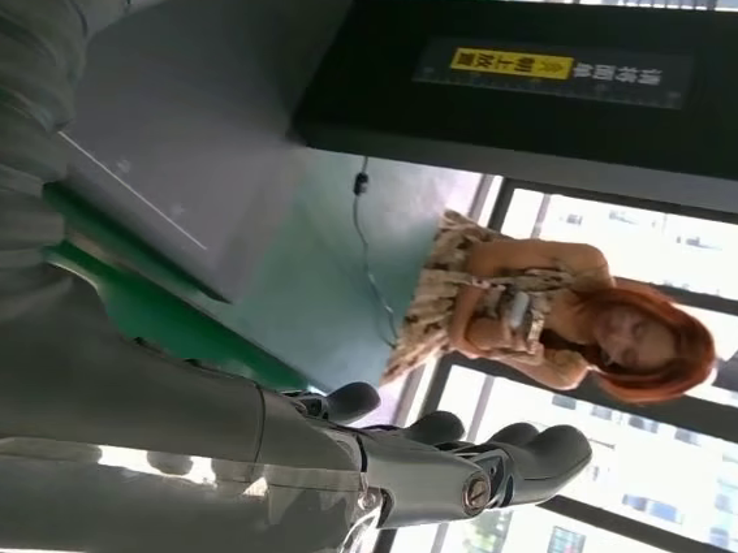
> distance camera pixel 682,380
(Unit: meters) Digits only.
0.965
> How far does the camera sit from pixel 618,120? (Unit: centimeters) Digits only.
37.4
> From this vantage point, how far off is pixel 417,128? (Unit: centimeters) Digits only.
43.1
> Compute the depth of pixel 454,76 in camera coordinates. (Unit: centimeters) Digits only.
44.0
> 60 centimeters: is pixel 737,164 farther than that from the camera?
no
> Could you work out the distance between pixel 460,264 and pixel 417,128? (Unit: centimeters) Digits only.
80.6
